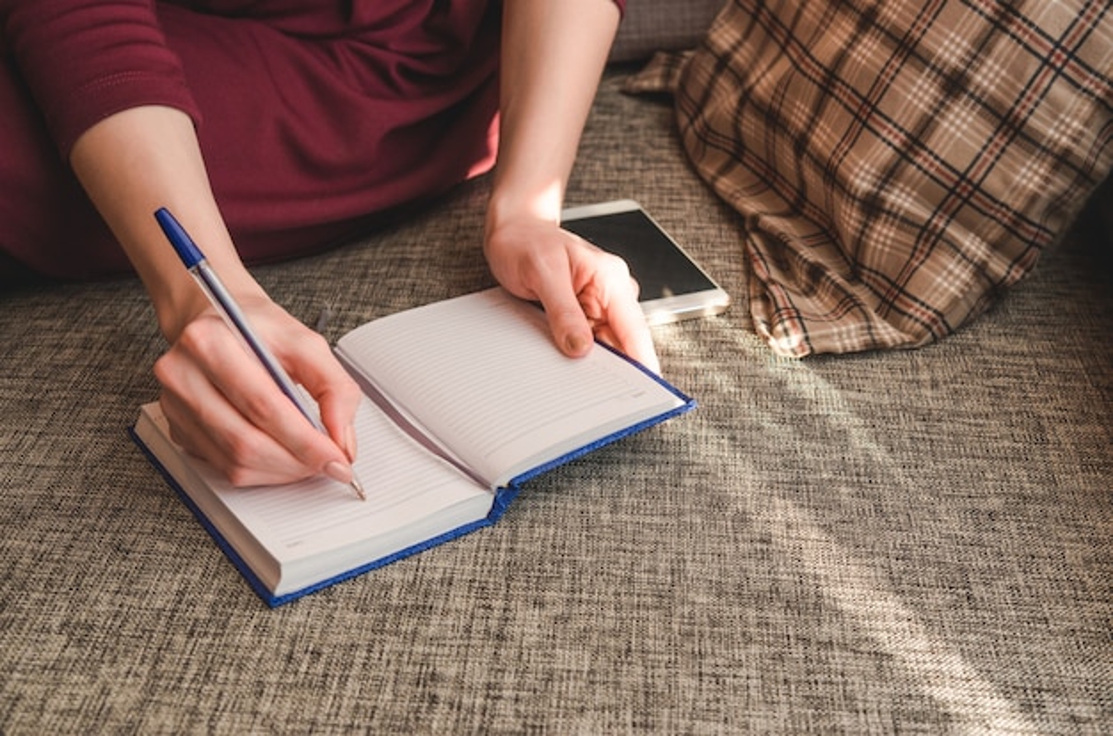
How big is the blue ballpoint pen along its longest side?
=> 153mm
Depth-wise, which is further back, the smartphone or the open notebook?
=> The smartphone
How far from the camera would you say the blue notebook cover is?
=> 812mm
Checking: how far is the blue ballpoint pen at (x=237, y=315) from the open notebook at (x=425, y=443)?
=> 121mm
